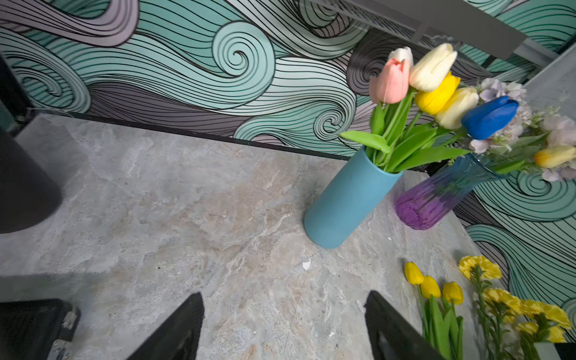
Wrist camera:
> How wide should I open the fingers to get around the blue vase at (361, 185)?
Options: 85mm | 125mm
85mm
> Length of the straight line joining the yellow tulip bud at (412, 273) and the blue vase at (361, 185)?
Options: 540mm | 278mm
278mm
